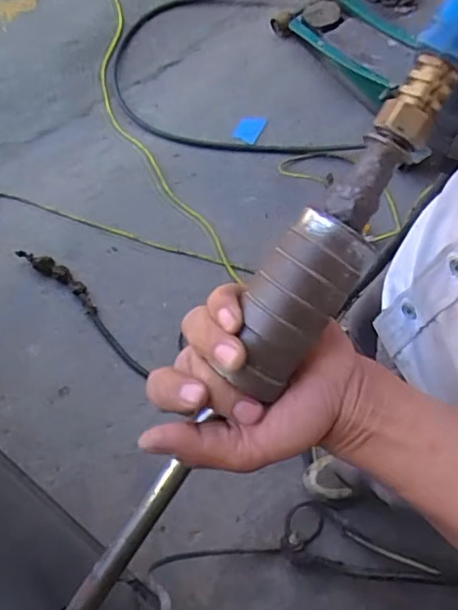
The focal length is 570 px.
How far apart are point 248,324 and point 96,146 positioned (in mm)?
1401

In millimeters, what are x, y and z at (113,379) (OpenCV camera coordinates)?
(-271, 171, 1360)

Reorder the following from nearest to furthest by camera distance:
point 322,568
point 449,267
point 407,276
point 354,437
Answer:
point 354,437
point 449,267
point 407,276
point 322,568

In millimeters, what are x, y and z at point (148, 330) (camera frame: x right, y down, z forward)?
(-193, 57, 1387)

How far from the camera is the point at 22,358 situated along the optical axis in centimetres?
138.5

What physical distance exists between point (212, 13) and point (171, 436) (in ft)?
5.659

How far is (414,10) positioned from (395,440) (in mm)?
1689

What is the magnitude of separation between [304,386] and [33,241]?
128.5cm

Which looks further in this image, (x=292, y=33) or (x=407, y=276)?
(x=292, y=33)

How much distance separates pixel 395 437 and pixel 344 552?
990 millimetres

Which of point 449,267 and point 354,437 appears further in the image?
point 449,267

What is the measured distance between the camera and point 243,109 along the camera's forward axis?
1.541 meters

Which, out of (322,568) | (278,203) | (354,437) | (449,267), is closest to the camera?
(354,437)

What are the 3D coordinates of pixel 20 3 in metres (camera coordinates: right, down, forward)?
(-0.622, -0.908, 1.672)

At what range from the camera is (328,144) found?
4.870 ft

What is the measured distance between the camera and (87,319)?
1402mm

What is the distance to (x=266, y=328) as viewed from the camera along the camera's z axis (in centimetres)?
29.1

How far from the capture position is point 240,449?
1.001 ft

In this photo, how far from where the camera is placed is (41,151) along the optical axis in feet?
5.126

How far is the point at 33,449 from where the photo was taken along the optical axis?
1312 mm

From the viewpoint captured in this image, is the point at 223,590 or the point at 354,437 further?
the point at 223,590

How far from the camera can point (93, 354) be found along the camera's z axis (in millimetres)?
1384

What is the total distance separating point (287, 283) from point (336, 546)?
1.072 metres
